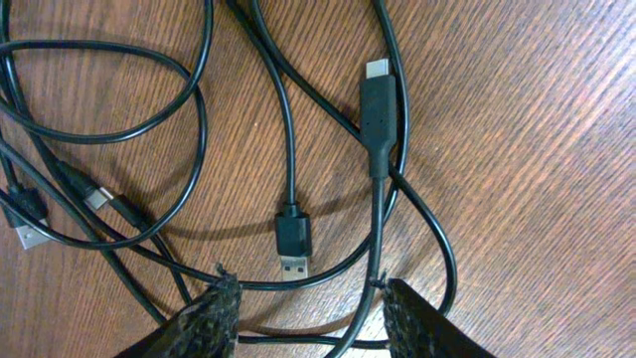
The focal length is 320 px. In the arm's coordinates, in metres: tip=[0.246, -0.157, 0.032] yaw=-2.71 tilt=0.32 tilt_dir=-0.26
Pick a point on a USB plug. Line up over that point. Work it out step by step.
USB plug: pixel (293, 244)
Where the gripper would land: (340, 237)
Error right in the picture ≈ -0.017 m
Error up in the picture ≈ -0.001 m
Picture right, in the arm's axes = (cos(yaw), sin(yaw)) = (cos(-2.71), sin(-2.71)) = (-0.908, -0.418)
Picture up, in the arm's axes = (-sin(yaw), cos(yaw)) = (0.418, -0.908)
Move = error right · picture right + error up · picture up = -0.017 · (-0.908, -0.418) + (-0.001) · (0.418, -0.908) = (0.015, 0.008) m
New position = tip + move = (0.246, -0.157) + (0.015, 0.008) = (0.261, -0.149) m
Distance to move = √(0.015² + 0.008²) = 0.017 m
Lined up before the move (within 0.02 m)? 0.017 < 0.02, so yes
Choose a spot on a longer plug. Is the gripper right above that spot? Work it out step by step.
Longer plug: pixel (378, 99)
Where the gripper would land: (340, 237)
Error right in the picture ≈ 0.013 m
Error up in the picture ≈ 0.055 m
Picture right, in the arm's axes = (cos(yaw), sin(yaw)) = (cos(-2.71), sin(-2.71)) = (-0.908, -0.418)
Picture up, in the arm's axes = (-sin(yaw), cos(yaw)) = (0.418, -0.908)
Move = error right · picture right + error up · picture up = 0.013 · (-0.908, -0.418) + 0.055 · (0.418, -0.908) = (0.011, -0.055) m
New position = tip + move = (0.246, -0.157) + (0.011, -0.055) = (0.257, -0.212) m
Distance to move = √(0.011² + (-0.055)²) = 0.056 m
Lined up (within 0.02 m)? 0.056 ≥ 0.02, so no
